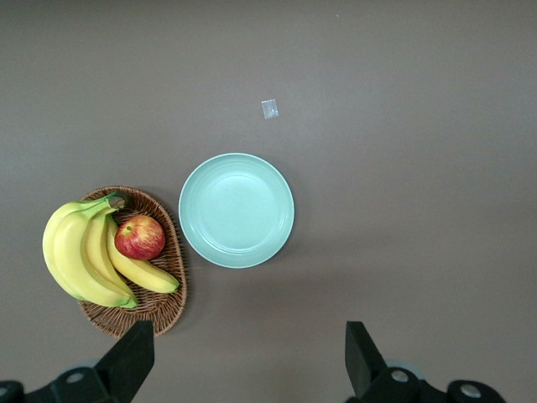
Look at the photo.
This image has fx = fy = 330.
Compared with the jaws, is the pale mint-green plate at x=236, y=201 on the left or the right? That's left.
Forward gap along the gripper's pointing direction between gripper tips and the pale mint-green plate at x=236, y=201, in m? 0.408 meters forward.
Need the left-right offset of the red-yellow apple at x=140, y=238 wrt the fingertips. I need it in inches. Looks like 7.8 inches left.
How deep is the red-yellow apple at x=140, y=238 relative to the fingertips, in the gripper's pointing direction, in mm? It's 352 millimeters.
